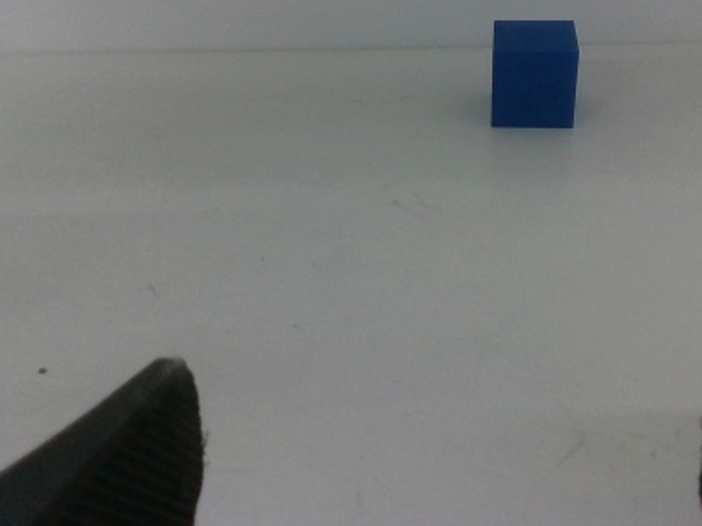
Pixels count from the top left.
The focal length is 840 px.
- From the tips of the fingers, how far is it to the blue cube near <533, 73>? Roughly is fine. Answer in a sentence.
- The gap between the jaw tips and the blue cube near <533, 73> is about 40 centimeters.
